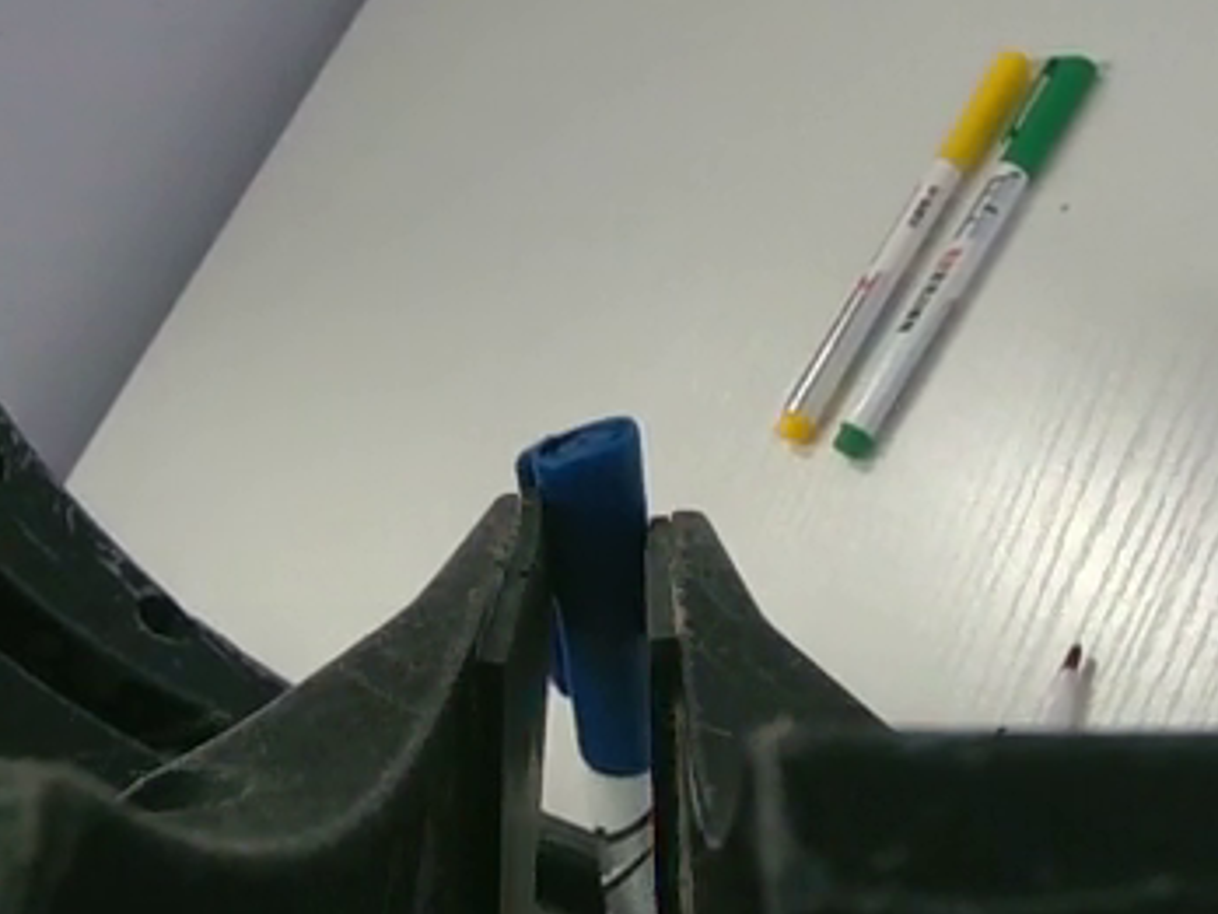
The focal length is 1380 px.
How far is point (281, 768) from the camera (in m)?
0.078
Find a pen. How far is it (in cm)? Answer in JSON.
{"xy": [1002, 85], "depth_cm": 42.6}
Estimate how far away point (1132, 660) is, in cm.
32.0
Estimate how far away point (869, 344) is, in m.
0.418
